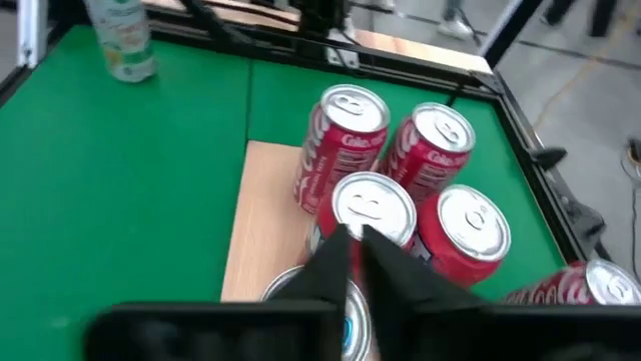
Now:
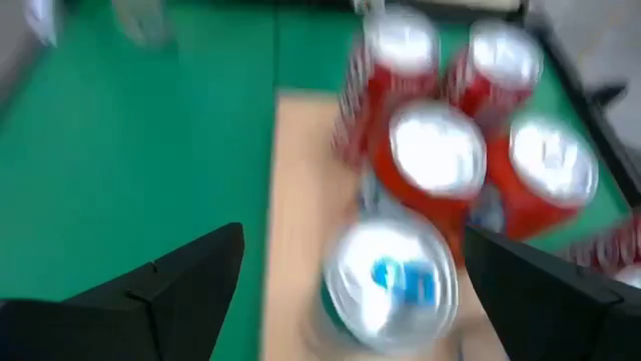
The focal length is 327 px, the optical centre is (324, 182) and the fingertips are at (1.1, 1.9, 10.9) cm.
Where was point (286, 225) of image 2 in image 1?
[243, 264]
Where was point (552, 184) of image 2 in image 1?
[471, 244]
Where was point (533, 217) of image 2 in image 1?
[453, 272]
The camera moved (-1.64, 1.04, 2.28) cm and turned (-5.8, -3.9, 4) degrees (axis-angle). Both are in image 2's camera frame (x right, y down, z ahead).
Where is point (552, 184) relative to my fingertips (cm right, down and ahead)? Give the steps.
In image 1: (471, 244)
Lens distortion: small
With the camera's turn undone = (471, 244) rotated by (5.8, 3.9, -4) degrees = (500, 200)
Disparity in x = 500 - 552 = -52 px
Pixels from centre = 500 - 324 = 176 px
Depth = (focal length * move right - pixels from centre * move ahead) / disparity = (327 * (-1.64) - 176 * 2.28) / (-52) = (-536.28 - 401.28) / (-52) = -937.56 / (-52) = 18.0 cm
Right of the camera = (x - centre x) * depth / focal length = (552 - 324) * 18.0 / 327 = 12.6 cm
Down from the camera = (y - centre y) * depth / focal length = (184 - 182) * 18.0 / 327 = 0.1 cm
Offset = (right, down, depth) - fingertips = (12.6, 0.1, 18.0) - (1.1, 1.9, 10.9) = (11.5, -1.8, 7.1) cm
Between the fingers? no
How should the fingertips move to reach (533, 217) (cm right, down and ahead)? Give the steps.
In image 1: (453, 272)
Lens distortion: small
With the camera's turn undone = (453, 272) rotated by (5.8, 3.9, -4) degrees = (481, 229)
Disparity in x = 481 - 533 = -52 px
Pixels from centre = 481 - 324 = 157 px
Depth = (focal length * move right - pixels from centre * move ahead) / disparity = (327 * (-1.64) - 157 * 2.28) / (-52) = (-536.28 - 357.96) / (-52) = -894.24 / (-52) = 17.2 cm
Right of the camera = (x - centre x) * depth / focal length = (533 - 324) * 17.2 / 327 = 11.0 cm
Down from the camera = (y - centre y) * depth / focal length = (217 - 182) * 17.2 / 327 = 1.8 cm
Offset = (right, down, depth) - fingertips = (11.0, 1.8, 17.2) - (1.1, 1.9, 10.9) = (9.9, -0.1, 6.3) cm
Between the fingers? no
